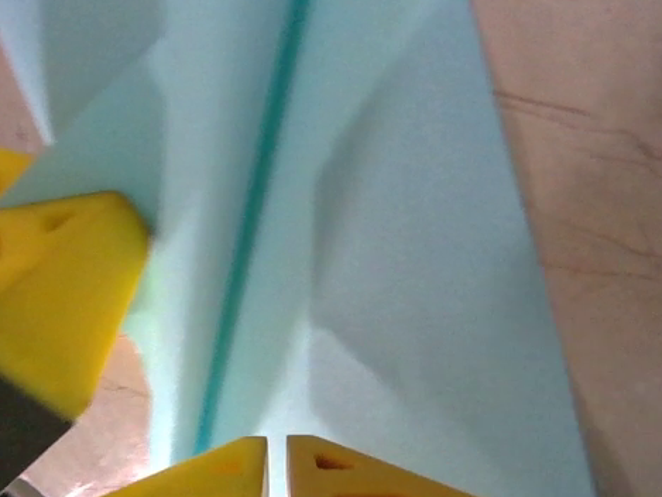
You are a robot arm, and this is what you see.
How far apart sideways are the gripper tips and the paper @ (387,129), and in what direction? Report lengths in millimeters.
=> right 13
